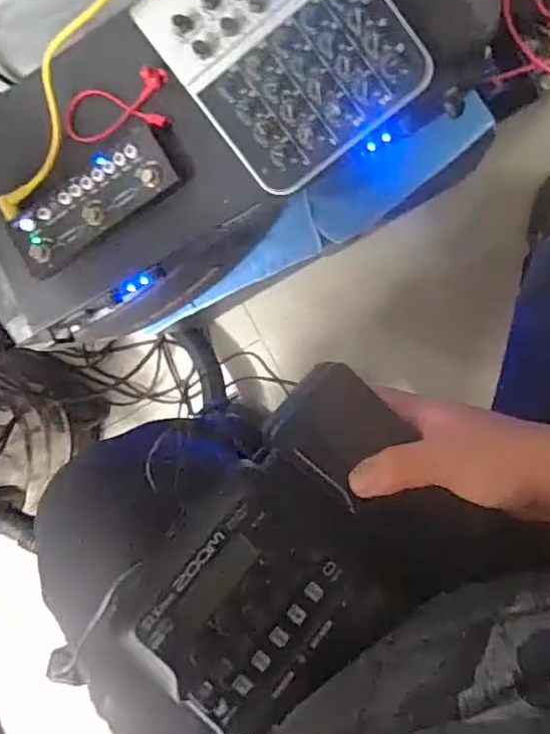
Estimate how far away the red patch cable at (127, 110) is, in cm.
51.0
